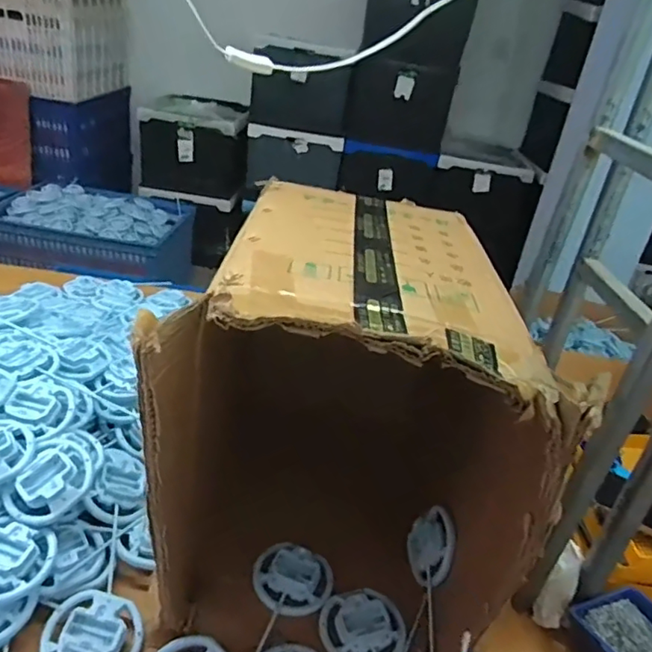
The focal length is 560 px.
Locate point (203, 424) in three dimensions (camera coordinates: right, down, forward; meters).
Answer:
(-0.211, 0.170, 0.965)

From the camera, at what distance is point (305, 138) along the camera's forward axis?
8.700 ft

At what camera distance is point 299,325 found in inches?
17.05

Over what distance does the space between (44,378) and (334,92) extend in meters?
2.045

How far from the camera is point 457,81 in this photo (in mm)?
2408

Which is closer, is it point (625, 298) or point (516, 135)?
point (625, 298)

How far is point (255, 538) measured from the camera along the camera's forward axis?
100.8 centimetres

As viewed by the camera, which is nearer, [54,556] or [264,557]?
[54,556]

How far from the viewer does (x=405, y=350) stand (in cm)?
44.0

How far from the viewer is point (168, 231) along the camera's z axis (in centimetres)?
259.4

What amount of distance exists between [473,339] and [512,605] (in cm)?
46.2

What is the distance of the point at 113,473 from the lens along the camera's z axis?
2.471ft

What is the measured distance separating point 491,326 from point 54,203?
2.559m

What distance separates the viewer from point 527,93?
7.785 feet

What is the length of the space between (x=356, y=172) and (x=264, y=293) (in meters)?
2.272

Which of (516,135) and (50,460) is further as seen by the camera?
(516,135)

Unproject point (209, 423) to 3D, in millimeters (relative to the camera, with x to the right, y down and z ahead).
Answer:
(-203, 170, 976)

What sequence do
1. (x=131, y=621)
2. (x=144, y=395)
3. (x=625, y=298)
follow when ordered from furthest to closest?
(x=625, y=298), (x=131, y=621), (x=144, y=395)

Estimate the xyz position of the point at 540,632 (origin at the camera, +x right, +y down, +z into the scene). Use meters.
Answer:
(0.281, 0.401, 0.731)

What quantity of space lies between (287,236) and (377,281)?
14.7 cm

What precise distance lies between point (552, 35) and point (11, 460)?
92.38 inches

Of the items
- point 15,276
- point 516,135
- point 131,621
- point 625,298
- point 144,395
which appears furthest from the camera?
point 516,135

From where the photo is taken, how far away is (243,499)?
1.012 metres
